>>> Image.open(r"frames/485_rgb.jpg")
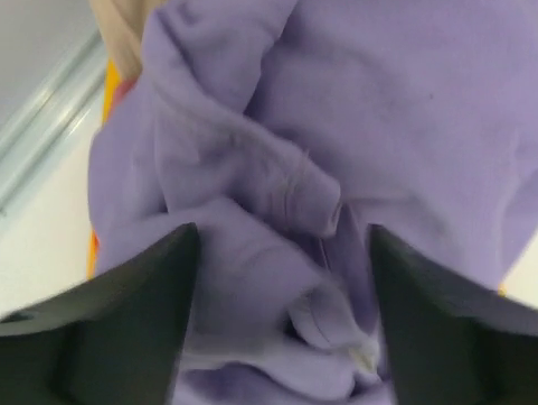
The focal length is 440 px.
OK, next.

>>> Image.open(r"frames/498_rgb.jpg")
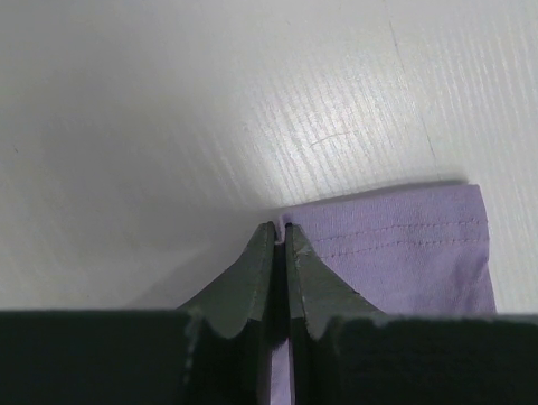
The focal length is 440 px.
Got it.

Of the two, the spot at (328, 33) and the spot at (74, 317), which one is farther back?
the spot at (328, 33)
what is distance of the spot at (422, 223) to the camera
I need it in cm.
roughly 15.7 centimeters
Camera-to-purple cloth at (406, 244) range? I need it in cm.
roughly 15.7 centimeters
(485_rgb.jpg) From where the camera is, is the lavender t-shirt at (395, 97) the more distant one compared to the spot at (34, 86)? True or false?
false
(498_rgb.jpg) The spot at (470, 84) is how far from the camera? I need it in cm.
roughly 15.6 centimeters
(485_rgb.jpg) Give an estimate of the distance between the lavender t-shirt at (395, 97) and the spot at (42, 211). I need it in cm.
roughly 28.3 centimeters
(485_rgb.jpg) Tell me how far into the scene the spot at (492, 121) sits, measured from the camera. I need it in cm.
roughly 17.4 centimeters
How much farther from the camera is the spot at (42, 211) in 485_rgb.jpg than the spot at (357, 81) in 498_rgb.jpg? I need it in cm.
18.8 centimeters
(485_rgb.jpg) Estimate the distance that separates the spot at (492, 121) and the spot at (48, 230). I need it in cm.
roughly 31.0 centimeters
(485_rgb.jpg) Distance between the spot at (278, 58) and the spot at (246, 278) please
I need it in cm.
roughly 9.0 centimeters
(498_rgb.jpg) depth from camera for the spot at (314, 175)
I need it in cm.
roughly 15.5 centimeters
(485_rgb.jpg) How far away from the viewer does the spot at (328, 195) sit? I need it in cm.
roughly 15.4 centimeters
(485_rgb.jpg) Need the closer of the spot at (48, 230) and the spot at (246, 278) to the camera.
the spot at (246, 278)
